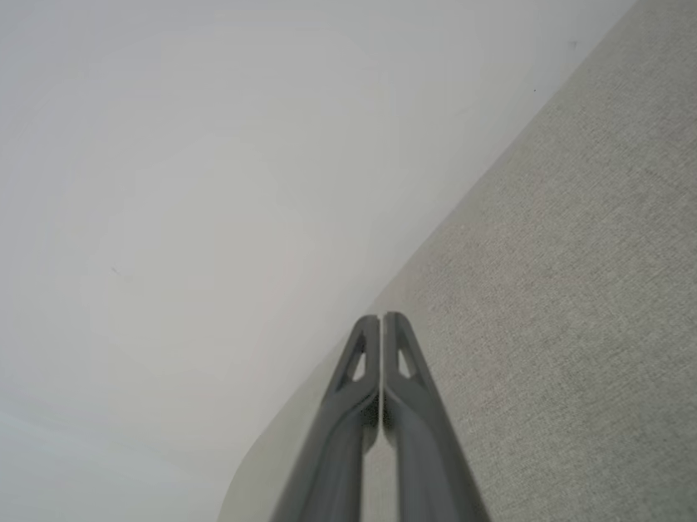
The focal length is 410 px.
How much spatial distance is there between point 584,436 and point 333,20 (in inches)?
16.53

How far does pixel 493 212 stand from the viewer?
33.7cm

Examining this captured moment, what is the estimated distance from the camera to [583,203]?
24.4 centimetres

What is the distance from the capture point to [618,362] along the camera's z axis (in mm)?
178

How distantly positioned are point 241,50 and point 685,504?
0.48 meters

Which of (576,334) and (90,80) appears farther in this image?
(90,80)

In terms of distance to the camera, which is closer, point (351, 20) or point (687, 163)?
point (687, 163)

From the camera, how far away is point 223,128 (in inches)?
18.20

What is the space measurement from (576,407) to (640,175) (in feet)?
0.43

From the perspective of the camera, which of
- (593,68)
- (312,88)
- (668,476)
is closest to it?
(668,476)

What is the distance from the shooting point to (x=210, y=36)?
1.369 feet

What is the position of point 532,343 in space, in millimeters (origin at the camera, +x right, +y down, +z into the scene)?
(104, 47, 226)

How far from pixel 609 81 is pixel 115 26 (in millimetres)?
456

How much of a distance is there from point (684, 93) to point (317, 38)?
1.090ft

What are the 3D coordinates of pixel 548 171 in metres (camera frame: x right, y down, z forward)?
(0.151, -0.068, 0.297)

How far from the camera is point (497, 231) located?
31.9 centimetres

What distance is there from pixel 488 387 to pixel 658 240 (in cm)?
12.1

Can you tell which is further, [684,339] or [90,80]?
[90,80]

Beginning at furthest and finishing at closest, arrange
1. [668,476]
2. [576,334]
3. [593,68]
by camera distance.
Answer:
[593,68], [576,334], [668,476]

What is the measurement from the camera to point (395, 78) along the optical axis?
44.0 cm

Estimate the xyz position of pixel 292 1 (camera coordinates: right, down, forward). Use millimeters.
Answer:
(-55, -260, 404)

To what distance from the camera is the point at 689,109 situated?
0.676ft

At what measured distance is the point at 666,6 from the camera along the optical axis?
27.6cm
